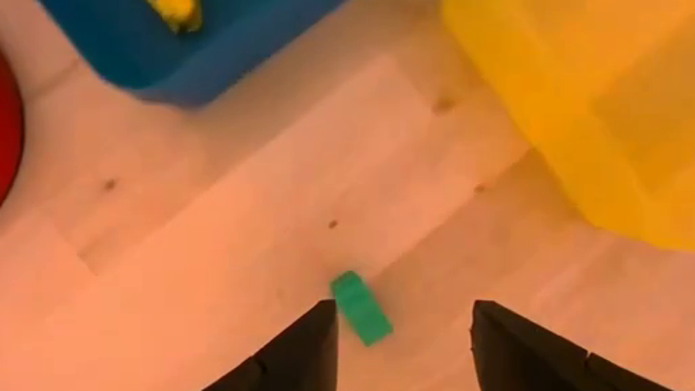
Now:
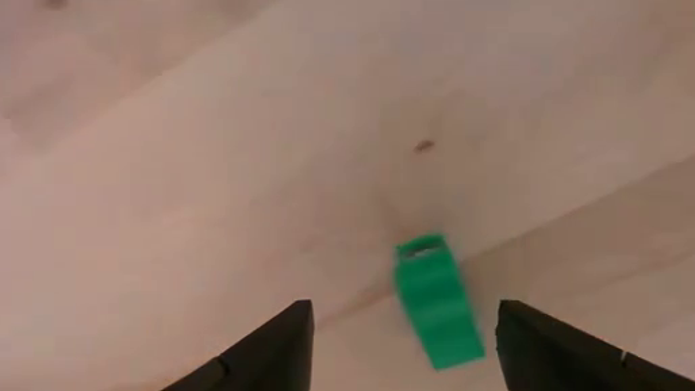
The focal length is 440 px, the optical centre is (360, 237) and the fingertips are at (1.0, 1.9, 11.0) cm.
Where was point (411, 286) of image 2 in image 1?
[341, 296]
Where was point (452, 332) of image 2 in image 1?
[371, 320]
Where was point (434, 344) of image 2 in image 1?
[362, 329]
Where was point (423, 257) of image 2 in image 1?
[344, 282]
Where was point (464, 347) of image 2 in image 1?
[380, 328]
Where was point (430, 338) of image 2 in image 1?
[359, 326]
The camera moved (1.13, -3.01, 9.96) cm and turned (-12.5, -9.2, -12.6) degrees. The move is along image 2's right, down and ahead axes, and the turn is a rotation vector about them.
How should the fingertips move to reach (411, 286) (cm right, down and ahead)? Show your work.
In image 1: (341, 296)
Lens distortion: small
With the camera's turn undone = (341, 296) rotated by (12.5, 9.2, 12.6) degrees = (410, 202)
Disparity in y = 202 - 286 = -84 px
Pixels from centre = 202 - 237 = -35 px
Depth = (focal length × move down - pixels from centre × move ahead) / disparity = (440 × (-3.01) - (-35) × 9.96) / (-84) = (-1324.4 - (-348.6)) / (-84) = -975.8 / (-84) = 11.6 cm
Right of the camera = (x - centre x) × depth / focal length = (411 - 360) × 11.6 / 440 = 1.3 cm
Down from the camera = (y - centre y) × depth / focal length = (286 - 237) × 11.6 / 440 = 1.3 cm
Offset = (right, down, depth) - fingertips = (1.3, 1.3, 11.6) - (1.0, 1.9, 11.0) = (0.3, -0.6, 0.6) cm
Between the fingers? maybe
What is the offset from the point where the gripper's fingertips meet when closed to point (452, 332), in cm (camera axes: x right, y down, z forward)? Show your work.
In image 1: (371, 320)
Lens distortion: small
With the camera's turn undone = (371, 320) rotated by (12.5, 9.2, 12.6) degrees = (434, 232)
Disparity in y = 232 - 332 = -100 px
Pixels from centre = 232 - 237 = -5 px
Depth = (focal length × move down - pixels from centre × move ahead) / disparity = (440 × (-3.01) - (-5) × 9.96) / (-100) = (-1324.4 - (-49.8)) / (-100) = -1274.6 / (-100) = 12.7 cm
Right of the camera = (x - centre x) × depth / focal length = (452 - 360) × 12.7 / 440 = 2.7 cm
Down from the camera = (y - centre y) × depth / focal length = (332 - 237) × 12.7 / 440 = 2.7 cm
Offset = (right, down, depth) - fingertips = (2.7, 2.7, 12.7) - (1.0, 1.9, 11.0) = (1.7, 0.8, 1.7) cm
Between the fingers? maybe
